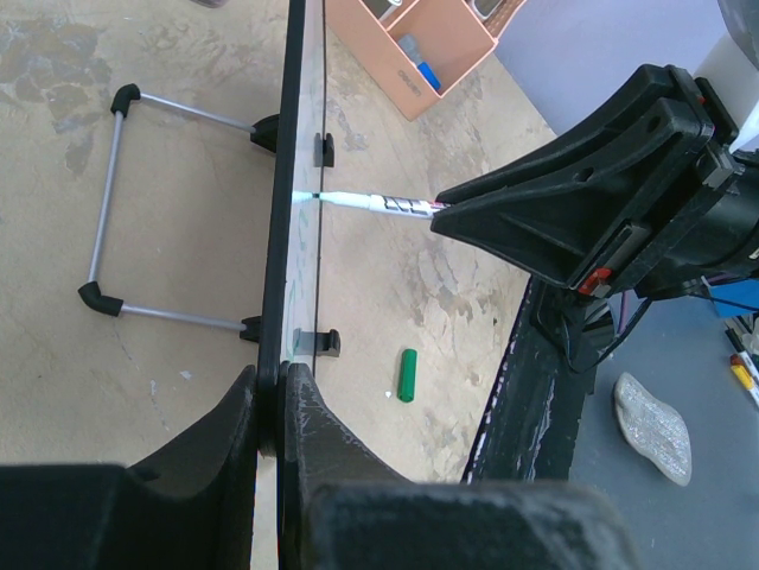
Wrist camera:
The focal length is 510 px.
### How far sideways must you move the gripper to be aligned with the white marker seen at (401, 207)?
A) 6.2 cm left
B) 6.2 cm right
B

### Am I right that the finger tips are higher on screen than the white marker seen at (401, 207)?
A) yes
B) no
B

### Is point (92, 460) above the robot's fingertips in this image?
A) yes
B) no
B

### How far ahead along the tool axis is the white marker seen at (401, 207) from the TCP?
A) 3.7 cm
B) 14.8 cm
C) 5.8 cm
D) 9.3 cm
B

